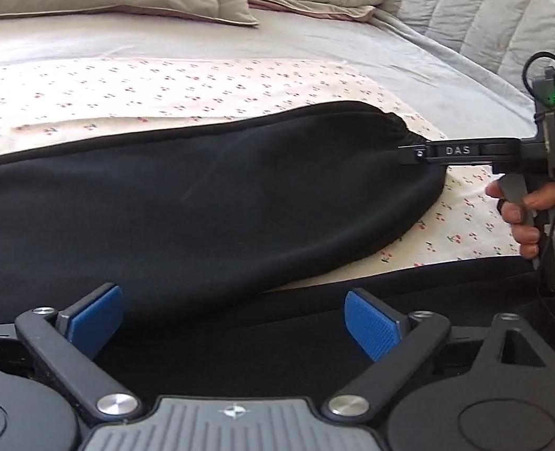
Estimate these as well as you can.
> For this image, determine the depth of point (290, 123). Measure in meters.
About 0.396 m.
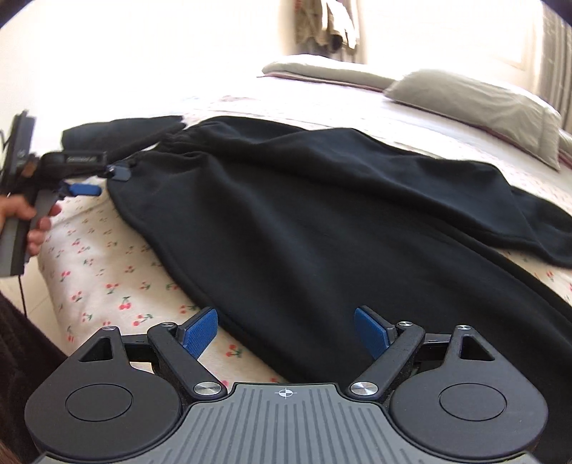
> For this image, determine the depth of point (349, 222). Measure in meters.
About 0.263 m.
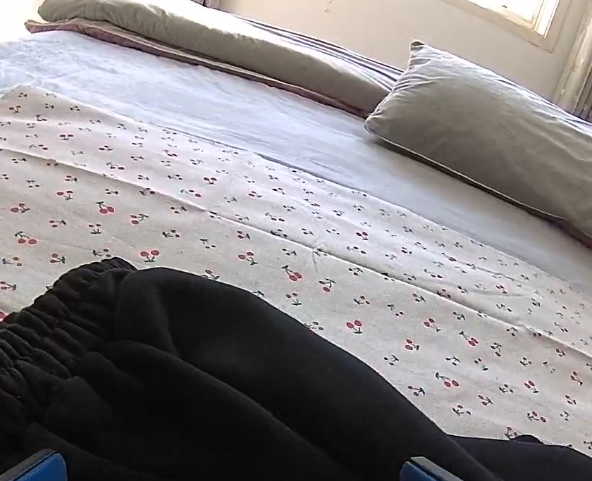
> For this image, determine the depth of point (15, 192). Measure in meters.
About 0.380 m.
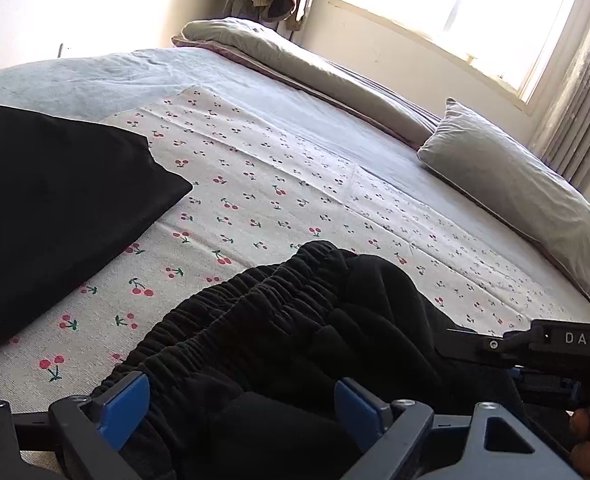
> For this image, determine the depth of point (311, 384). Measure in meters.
About 0.187 m.
